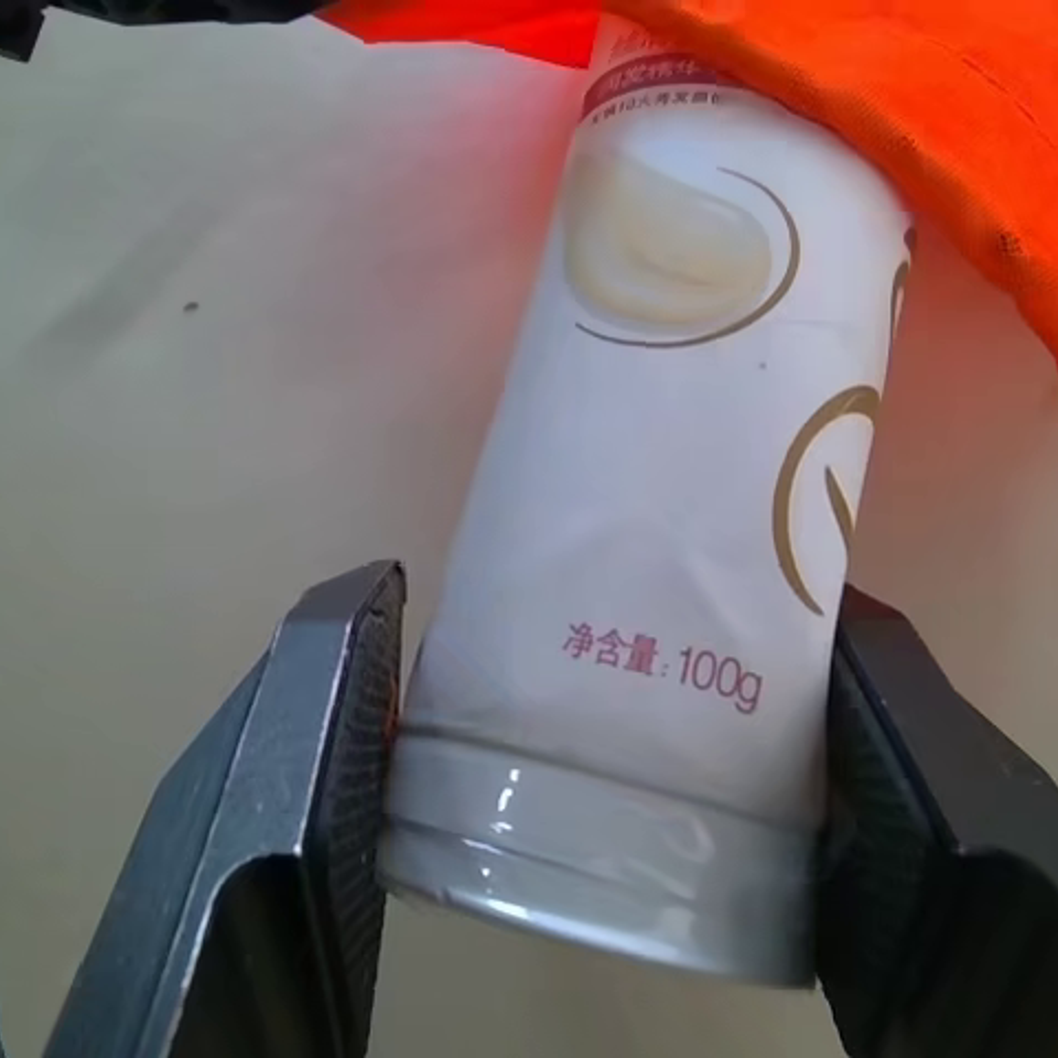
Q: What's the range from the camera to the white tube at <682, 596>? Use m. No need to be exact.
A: 0.07 m.
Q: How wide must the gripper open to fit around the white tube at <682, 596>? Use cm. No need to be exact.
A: 4 cm.
